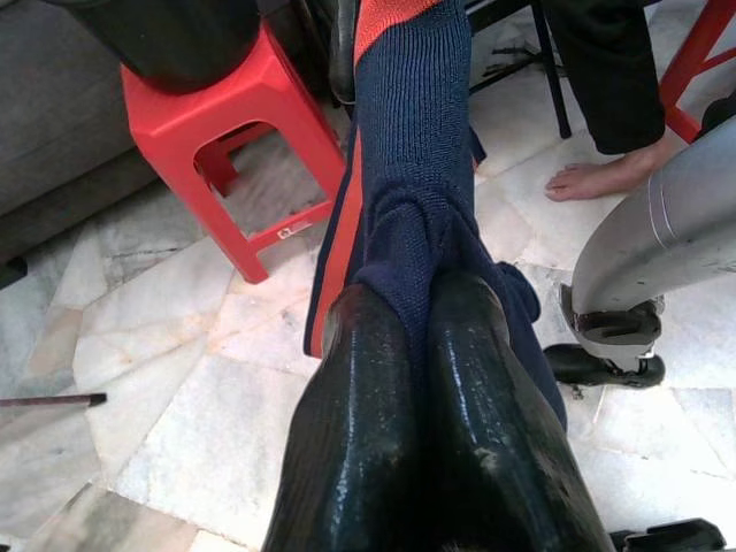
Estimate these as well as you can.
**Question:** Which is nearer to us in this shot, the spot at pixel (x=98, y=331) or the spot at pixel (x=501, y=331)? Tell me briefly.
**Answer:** Closer: the spot at pixel (x=501, y=331)

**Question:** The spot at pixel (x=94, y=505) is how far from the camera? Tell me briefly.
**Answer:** Estimated at 95.0 centimeters.

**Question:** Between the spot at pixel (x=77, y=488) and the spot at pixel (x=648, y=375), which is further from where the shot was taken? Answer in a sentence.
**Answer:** That would be the spot at pixel (x=77, y=488).

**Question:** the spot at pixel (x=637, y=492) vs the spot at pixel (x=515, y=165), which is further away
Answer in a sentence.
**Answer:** The spot at pixel (x=515, y=165) is further away.

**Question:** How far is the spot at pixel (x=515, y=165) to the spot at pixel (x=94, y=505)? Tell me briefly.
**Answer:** Looks like 113.5 centimeters.

